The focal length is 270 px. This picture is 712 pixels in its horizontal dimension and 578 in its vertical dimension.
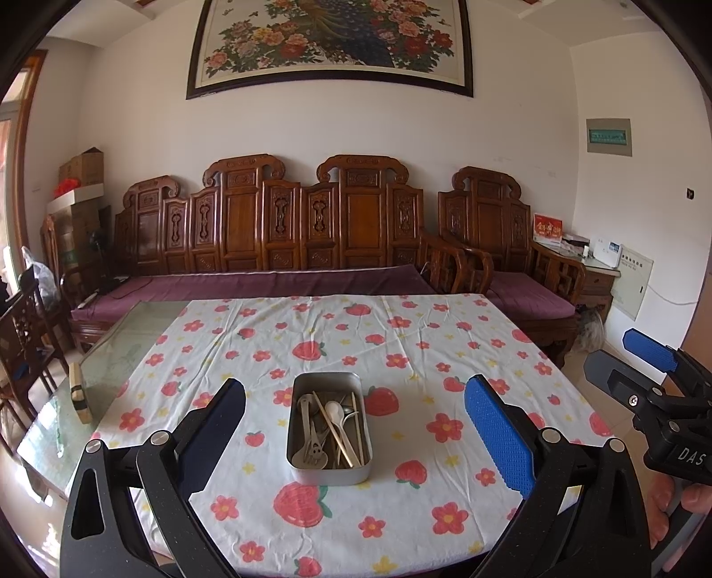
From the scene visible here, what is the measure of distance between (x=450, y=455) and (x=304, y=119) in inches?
65.65

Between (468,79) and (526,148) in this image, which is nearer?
(468,79)

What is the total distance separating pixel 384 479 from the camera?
1.156 feet

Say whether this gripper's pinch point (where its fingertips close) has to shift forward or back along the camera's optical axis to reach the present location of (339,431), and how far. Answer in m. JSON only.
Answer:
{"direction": "forward", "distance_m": 0.285}

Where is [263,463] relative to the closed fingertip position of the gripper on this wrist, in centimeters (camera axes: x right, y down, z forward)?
(-14.7, 22.2, 23.4)

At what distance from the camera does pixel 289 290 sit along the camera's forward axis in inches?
48.91

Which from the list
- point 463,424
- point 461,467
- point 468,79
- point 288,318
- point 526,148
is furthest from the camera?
point 526,148

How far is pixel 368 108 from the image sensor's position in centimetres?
130.3

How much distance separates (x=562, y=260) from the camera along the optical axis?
1245 millimetres

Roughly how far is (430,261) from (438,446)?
1.11 metres

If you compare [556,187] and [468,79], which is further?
[556,187]

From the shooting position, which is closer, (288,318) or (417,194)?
(288,318)

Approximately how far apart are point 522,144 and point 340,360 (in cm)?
186.5

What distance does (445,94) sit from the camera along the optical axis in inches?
49.79

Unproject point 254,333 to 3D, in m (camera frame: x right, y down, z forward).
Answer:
(-0.275, 0.083, 0.709)

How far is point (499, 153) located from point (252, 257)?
1699 millimetres

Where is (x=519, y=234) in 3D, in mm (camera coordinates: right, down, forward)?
(1099, -457, 1556)

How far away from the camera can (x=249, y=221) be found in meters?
1.44

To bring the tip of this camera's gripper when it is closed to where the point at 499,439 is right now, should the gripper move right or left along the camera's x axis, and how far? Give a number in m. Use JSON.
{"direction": "right", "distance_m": 0.051}

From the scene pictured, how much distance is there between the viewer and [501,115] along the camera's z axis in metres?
1.31

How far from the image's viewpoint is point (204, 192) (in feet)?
4.51

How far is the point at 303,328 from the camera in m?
0.74

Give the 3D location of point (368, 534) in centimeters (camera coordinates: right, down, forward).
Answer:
(1.7, 30.9, 26.7)

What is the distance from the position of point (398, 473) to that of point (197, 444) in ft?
1.26

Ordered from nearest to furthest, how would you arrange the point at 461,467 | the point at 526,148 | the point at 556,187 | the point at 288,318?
the point at 461,467
the point at 288,318
the point at 526,148
the point at 556,187

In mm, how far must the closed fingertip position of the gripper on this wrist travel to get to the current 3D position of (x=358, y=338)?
579

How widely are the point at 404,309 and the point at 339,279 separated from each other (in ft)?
1.87
